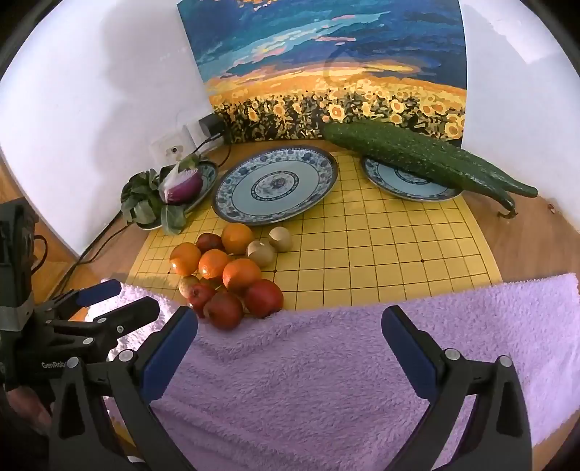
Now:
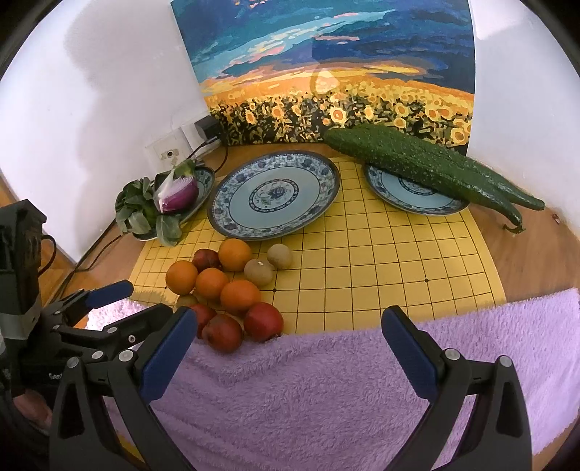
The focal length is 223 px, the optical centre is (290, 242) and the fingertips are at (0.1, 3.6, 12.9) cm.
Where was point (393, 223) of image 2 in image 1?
[389, 209]
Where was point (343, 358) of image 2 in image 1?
[341, 333]
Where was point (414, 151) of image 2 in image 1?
[408, 142]
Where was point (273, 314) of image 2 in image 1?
[274, 290]
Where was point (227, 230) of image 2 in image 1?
[230, 217]
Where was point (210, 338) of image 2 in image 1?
[211, 314]
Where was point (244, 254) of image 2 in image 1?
[246, 237]
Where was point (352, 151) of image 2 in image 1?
[350, 144]
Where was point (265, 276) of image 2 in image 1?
[266, 256]
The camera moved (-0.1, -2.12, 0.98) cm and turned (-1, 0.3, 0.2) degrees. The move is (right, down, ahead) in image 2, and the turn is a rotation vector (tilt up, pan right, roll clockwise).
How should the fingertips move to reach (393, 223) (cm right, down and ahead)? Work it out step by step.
In image 1: (389, 209)
Lens distortion: too large to triangulate
Depth by eye ≈ 22.4 cm
Right of the camera ≈ 11.3 cm
Down from the camera ≈ -2.2 cm
From the fingertips = (right, down, depth) − fingertips = (11.3, -2.2, 22.4) − (0.1, 3.6, 12.9) = (11.2, -5.8, 9.5) cm
Between the fingers? no
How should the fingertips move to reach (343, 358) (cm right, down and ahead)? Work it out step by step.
In image 1: (341, 333)
Lens distortion: too large to triangulate
Depth by eye ≈ 14.7 cm
Right of the camera ≈ 3.9 cm
Down from the camera ≈ 8.7 cm
From the fingertips = (right, down, depth) − fingertips = (3.9, 8.7, 14.7) − (0.1, 3.6, 12.9) = (3.8, 5.1, 1.8) cm
Between the fingers? no
